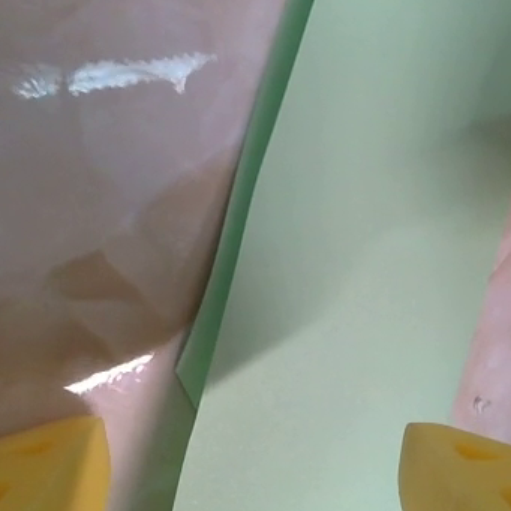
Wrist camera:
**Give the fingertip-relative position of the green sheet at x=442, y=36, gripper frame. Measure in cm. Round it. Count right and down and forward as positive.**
[4, -5, 6]

